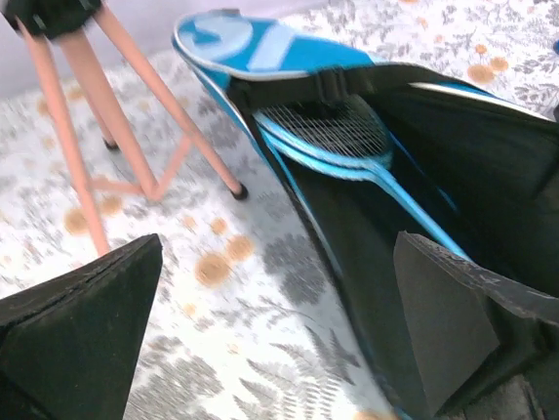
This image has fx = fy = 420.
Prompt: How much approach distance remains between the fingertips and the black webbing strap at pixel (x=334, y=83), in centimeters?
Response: roughly 15.7 centimeters

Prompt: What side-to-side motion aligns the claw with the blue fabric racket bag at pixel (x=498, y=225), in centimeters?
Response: right by 15.2 centimeters

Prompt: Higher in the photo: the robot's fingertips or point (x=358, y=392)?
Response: the robot's fingertips

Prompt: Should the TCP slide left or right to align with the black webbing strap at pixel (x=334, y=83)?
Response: right

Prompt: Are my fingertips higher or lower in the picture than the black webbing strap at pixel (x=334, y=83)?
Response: lower

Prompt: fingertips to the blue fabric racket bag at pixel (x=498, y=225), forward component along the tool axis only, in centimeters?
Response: roughly 8.7 centimeters

